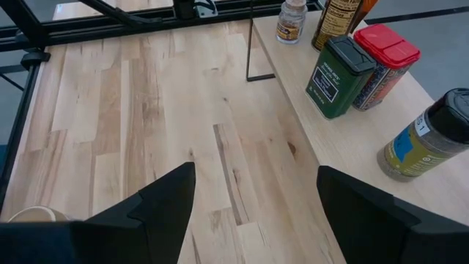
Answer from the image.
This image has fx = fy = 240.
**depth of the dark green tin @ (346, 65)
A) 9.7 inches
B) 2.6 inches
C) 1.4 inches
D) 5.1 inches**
A)

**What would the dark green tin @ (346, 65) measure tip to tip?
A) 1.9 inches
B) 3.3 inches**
B)

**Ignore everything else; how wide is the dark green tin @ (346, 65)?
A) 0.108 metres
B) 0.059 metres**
B)

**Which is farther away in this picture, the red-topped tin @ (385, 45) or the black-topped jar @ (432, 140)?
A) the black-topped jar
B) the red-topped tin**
B)

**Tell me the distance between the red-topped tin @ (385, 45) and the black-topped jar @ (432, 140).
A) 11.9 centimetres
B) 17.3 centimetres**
A)

